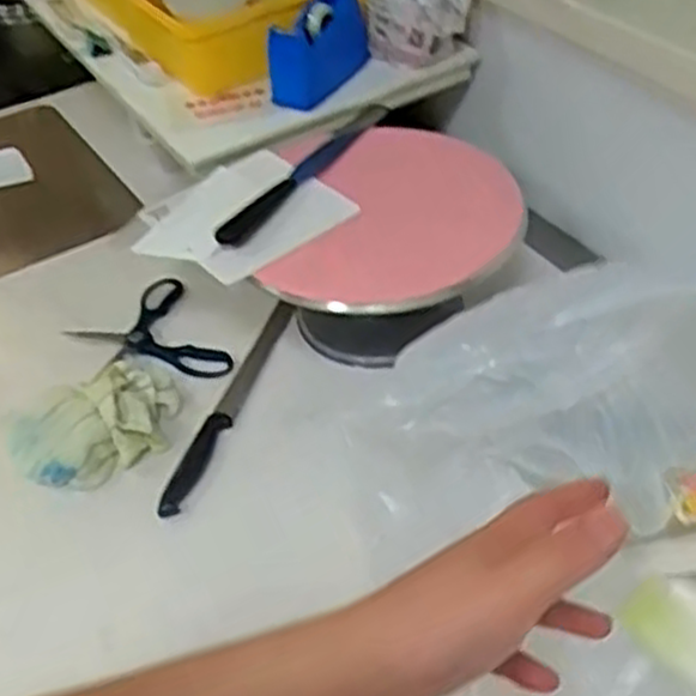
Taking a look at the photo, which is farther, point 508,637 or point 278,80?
point 278,80

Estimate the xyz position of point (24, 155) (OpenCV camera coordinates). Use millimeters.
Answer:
(-457, -272, 1278)

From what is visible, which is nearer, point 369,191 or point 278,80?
point 369,191

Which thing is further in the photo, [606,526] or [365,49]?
[365,49]

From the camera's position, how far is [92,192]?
4.322ft

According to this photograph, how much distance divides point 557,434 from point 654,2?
539mm

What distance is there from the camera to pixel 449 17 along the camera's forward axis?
100.7 cm

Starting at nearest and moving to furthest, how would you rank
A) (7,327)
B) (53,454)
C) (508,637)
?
(508,637) → (53,454) → (7,327)

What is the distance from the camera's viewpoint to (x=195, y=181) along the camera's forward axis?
3.061 ft

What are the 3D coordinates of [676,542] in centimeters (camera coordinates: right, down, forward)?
(25.7, 15.2, 70.6)

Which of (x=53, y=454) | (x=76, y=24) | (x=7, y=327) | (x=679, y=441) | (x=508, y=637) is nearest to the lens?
(x=508, y=637)

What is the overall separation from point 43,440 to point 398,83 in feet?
1.843

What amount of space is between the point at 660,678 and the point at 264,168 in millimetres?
604

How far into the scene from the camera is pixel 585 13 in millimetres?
929

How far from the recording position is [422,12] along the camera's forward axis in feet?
3.335

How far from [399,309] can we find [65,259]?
0.461m

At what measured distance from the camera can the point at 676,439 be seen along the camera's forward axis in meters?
0.644

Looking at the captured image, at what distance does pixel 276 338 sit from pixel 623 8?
494 mm

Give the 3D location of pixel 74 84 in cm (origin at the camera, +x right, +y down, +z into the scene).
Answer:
(-44.2, -42.7, 146.5)

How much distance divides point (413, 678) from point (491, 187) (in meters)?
0.605

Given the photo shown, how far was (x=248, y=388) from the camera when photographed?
911 millimetres

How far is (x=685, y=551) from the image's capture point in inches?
27.52

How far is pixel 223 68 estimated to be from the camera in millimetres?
1056
